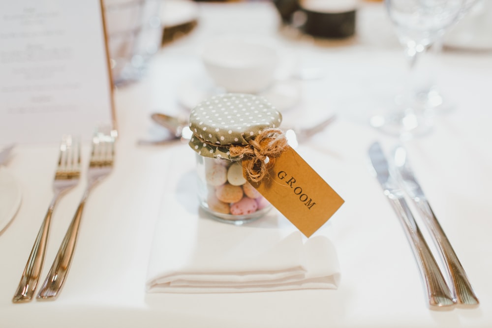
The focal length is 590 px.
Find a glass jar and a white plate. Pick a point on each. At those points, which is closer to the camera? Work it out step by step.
Glass jar: pixel (218, 159), depth ≈ 47.7 cm
White plate: pixel (208, 89), depth ≈ 71.8 cm
Comparison: 47.7 < 71.8
Closer to the camera: glass jar
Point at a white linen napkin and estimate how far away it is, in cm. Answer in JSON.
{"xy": [230, 248], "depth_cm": 47.1}
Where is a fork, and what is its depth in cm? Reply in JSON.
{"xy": [70, 236], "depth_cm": 49.5}
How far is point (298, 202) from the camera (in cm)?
47.3
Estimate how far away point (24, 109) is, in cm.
61.6
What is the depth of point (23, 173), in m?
0.58
